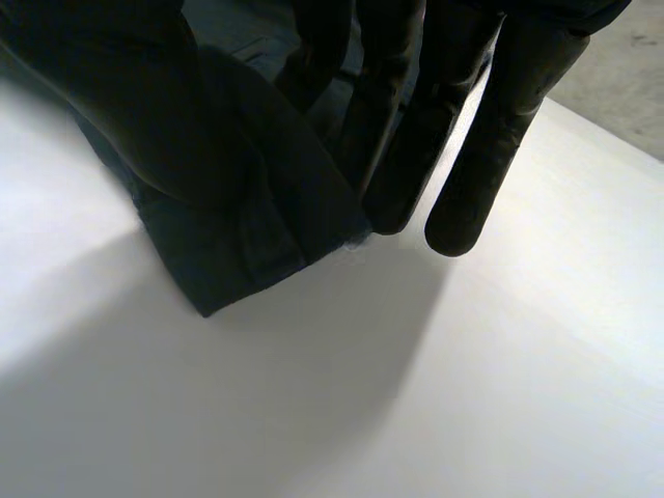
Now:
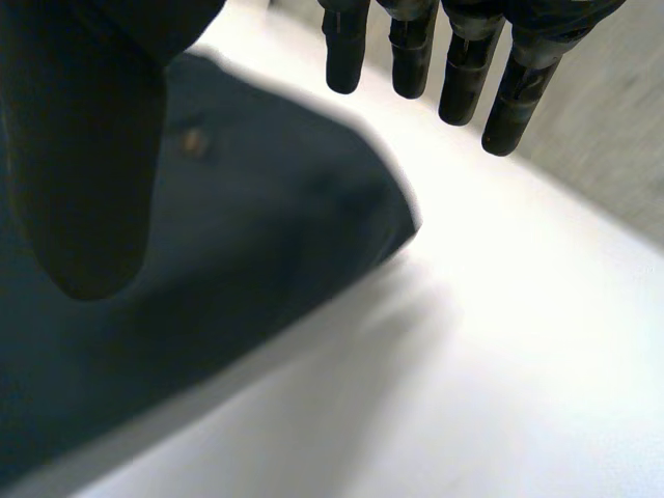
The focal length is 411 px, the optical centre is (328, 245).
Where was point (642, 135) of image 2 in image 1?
out of view
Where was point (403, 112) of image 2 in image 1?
out of view
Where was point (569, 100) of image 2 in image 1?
out of view
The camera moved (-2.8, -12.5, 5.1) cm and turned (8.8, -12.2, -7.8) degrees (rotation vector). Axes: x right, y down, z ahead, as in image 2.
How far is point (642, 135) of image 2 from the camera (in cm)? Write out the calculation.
Same point in image 1: out of view, so can't triangulate
Estimated depth: about 51.0 cm
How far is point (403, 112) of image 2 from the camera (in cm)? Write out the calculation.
Same point in image 1: out of view, so can't triangulate
Estimated depth: about 59.0 cm
